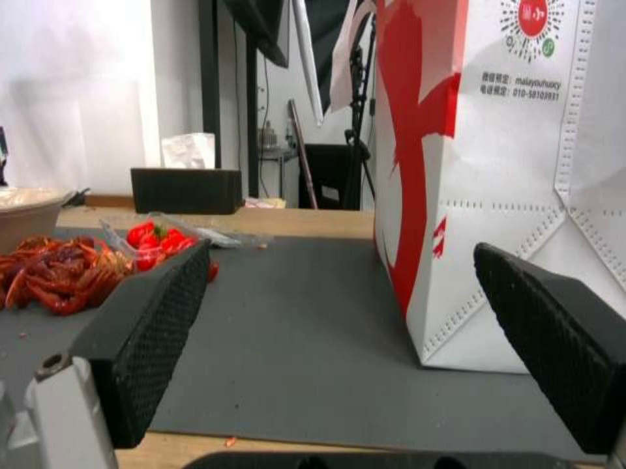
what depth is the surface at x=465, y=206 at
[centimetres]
22.1 centimetres
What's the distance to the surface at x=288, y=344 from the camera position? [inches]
10.7 inches
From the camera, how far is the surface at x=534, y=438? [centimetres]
18.6 centimetres
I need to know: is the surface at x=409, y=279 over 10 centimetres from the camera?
Yes
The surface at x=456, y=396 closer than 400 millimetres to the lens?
Yes
